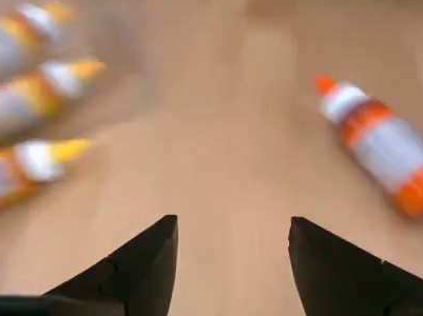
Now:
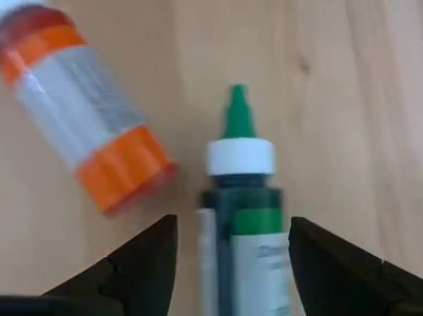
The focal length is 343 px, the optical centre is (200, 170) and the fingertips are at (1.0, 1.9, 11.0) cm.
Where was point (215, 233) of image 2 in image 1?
out of view
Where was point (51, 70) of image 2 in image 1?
[381, 131]
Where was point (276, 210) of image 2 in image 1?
out of view
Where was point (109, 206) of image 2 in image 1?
out of view
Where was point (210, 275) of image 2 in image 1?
out of view
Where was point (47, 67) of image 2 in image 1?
[379, 130]
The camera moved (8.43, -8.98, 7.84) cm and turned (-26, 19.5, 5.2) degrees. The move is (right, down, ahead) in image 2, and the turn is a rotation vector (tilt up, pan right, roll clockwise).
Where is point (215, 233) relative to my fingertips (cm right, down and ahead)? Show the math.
Match in image 1: out of view, so can't triangulate
Depth ≈ 12.9 cm
Right of the camera = (x - centre x) * depth / focal length = (215 - 200) * 12.9 / 343 = 0.6 cm
Down from the camera = (y - centre y) * depth / focal length = (233 - 170) * 12.9 / 343 = 2.4 cm
From the fingertips = (right, down, depth) - fingertips = (0.6, 2.4, 12.9) - (1.0, 1.9, 11.0) = (-0.4, 0.5, 1.9) cm
Would the fingertips close on that exact spot? no
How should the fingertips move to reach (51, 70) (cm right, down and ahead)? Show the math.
Match in image 1: (381, 131)
Lens distortion: small
Without the rotation = (381, 131) rotated by (26, -19.5, -5.2) degrees = (255, -46)
Parallax in x = 255 - 51 = 204 px
Pixels from centre = 255 - 200 = 55 px
Depth = (focal length * move right - pixels from centre * move ahead) / parallax = (343 * 8.43 - 55 * 7.84) / 204 = (2891.49 - 431.2) / 204 = 2460.29 / 204 = 12.1 cm
Right of the camera = (x - centre x) * depth / focal length = (51 - 200) * 12.1 / 343 = -5.3 cm
Down from the camera = (y - centre y) * depth / focal length = (70 - 170) * 12.1 / 343 = -3.5 cm
From the fingertips = (right, down, depth) - fingertips = (-5.3, -3.5, 12.1) - (1.0, 1.9, 11.0) = (-6.3, -5.4, 1.1) cm
Would the fingertips close on that exact spot? no
